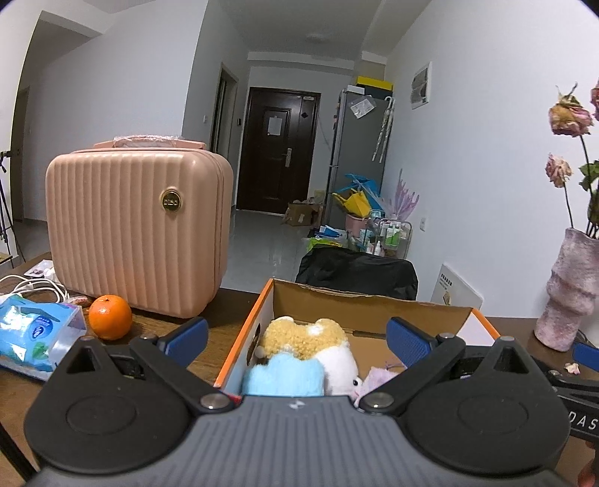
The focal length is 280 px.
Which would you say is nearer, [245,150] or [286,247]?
[286,247]

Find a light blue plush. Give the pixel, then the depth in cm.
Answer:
[283, 377], 23.8 cm

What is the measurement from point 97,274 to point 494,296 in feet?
4.01

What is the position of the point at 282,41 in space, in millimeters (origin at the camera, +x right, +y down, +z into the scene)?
(-224, -3002, 3207)

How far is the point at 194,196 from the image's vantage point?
311 millimetres

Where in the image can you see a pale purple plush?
(376, 380)

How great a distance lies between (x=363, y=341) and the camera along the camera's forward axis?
394mm

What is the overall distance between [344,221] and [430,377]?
286.1 centimetres

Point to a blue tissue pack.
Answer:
(36, 335)

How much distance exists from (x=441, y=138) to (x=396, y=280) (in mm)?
1020

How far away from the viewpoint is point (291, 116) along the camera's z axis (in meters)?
4.24

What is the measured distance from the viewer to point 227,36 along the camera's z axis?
2.62 metres

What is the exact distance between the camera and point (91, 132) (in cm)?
221.2

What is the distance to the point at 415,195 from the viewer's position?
6.171ft

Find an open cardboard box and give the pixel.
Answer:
(369, 309)

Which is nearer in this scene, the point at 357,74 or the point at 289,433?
the point at 289,433

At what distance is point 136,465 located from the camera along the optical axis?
3.3cm

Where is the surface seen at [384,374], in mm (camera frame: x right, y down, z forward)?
(81, 117, 239)

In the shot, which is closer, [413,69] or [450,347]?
[450,347]

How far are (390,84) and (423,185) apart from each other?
5.326 ft

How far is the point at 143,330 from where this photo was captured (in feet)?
1.12

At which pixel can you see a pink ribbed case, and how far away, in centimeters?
[137,229], 32.1 centimeters
